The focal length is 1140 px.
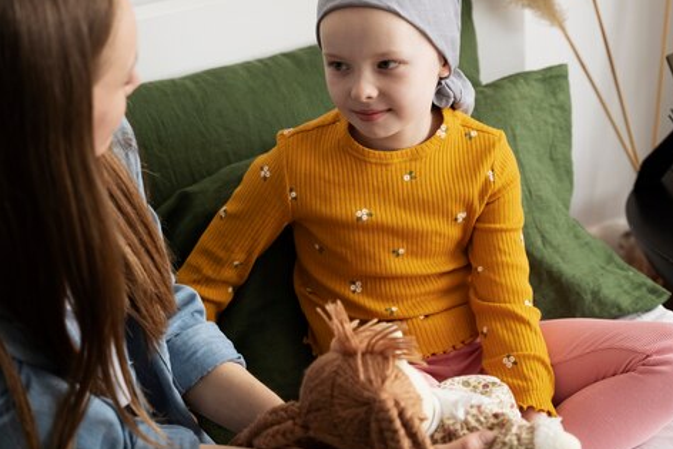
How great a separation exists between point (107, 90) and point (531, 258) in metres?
0.90

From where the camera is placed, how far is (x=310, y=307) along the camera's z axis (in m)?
1.63

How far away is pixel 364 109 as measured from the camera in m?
1.48

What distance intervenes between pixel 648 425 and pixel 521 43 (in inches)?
36.5

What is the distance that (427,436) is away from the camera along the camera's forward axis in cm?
109

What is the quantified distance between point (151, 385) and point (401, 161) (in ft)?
1.52

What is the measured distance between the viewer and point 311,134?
161cm

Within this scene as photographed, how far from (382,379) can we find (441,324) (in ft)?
1.75

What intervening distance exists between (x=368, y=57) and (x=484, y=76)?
2.47ft

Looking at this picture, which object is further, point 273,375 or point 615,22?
point 615,22

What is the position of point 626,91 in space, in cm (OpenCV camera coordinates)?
(67, -31, 262)

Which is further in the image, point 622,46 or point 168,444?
point 622,46

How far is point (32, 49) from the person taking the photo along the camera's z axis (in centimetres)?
97

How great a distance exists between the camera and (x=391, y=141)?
5.20 ft

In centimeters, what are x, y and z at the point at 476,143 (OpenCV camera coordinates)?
(20, -11, 161)

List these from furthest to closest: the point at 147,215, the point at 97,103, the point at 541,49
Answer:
the point at 541,49, the point at 147,215, the point at 97,103

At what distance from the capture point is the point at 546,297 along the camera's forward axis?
1759 millimetres

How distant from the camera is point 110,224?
1064mm

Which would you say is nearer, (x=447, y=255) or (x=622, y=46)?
(x=447, y=255)

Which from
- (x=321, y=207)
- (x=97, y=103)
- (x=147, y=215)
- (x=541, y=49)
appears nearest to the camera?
(x=97, y=103)

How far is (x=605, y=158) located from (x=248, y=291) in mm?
1290

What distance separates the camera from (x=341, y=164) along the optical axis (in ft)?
5.19

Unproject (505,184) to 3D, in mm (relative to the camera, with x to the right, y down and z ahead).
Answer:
(240, -57, 1616)
